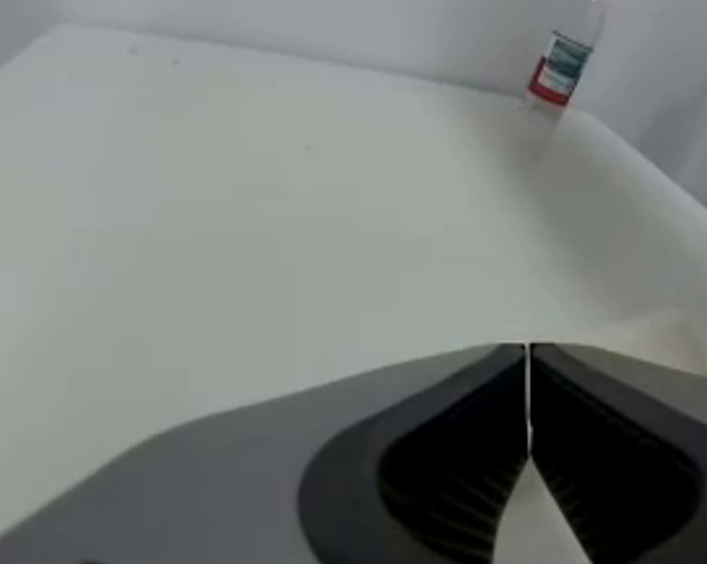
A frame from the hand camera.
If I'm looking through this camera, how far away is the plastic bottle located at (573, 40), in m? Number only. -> 0.372
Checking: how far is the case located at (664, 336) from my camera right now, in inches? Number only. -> 9.4
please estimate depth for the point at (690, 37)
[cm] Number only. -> 45.9
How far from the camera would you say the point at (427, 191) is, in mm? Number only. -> 324
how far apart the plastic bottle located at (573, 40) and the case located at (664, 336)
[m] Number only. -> 0.382
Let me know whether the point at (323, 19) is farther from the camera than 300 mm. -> yep
